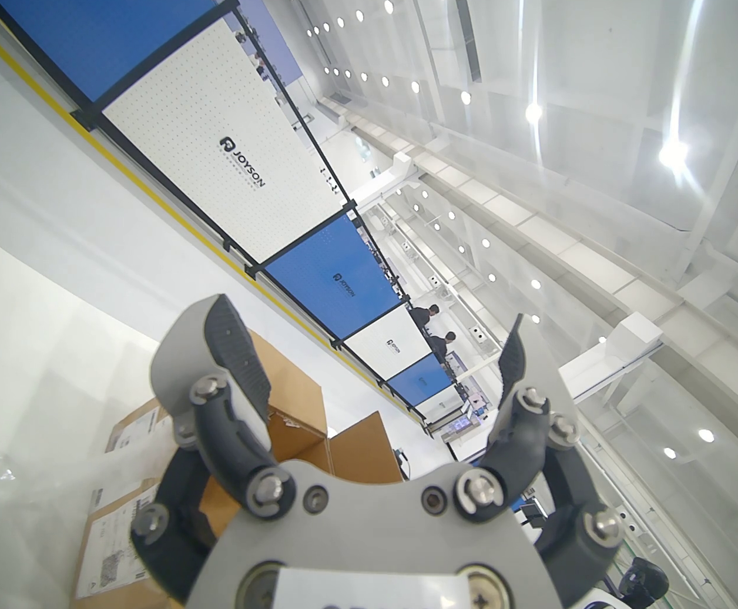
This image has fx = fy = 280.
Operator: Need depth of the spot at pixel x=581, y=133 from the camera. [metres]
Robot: Approximately 5.30 meters.
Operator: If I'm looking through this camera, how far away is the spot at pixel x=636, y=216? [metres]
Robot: Approximately 5.35 meters.
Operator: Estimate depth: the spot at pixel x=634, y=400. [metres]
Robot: Approximately 6.83 meters.
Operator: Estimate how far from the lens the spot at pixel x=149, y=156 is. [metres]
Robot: Approximately 1.88 meters.
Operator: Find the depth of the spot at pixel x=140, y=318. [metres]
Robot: Approximately 1.30 meters.
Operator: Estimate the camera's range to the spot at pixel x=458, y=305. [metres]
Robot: Approximately 8.95 meters.
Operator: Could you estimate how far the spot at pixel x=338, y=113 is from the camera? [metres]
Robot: Approximately 9.72 meters.
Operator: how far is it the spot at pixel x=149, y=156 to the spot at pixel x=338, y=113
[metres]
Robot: Approximately 9.74 meters.
